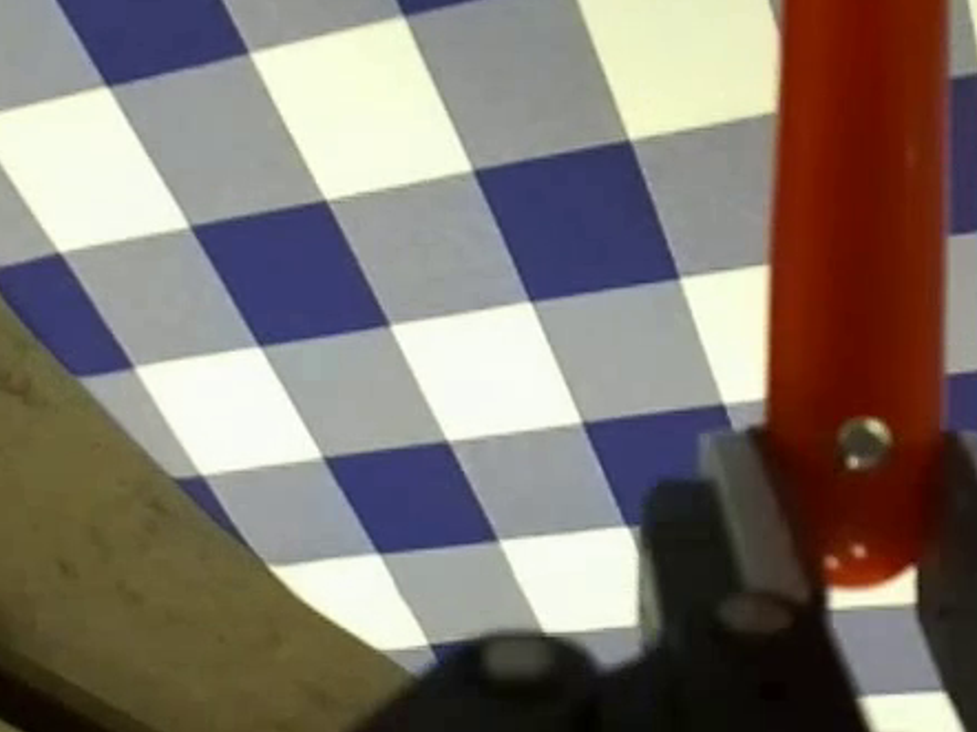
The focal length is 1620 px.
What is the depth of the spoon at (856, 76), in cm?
14.5
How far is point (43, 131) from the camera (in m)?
0.418
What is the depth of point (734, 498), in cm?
15.5
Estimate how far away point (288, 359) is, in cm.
45.8
